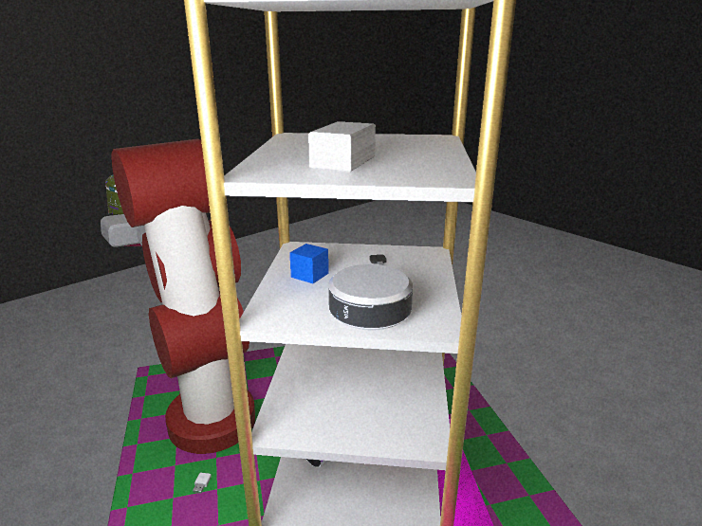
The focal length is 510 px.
Give me the range from the camera to the plug at (201, 482). No need to be exact. Tell me briefly.
Answer:
27 inches, roughly.
Estimate the distance that separates the plug at (201, 482) and the block at (309, 263). No need to be exact. Tell me briefly.
Answer:
Estimated: 14 inches.
Now find how far the surface at (172, 311) is from the can at (370, 297). No need to be exact. Tell me briefly.
Answer:
Around 13 inches.
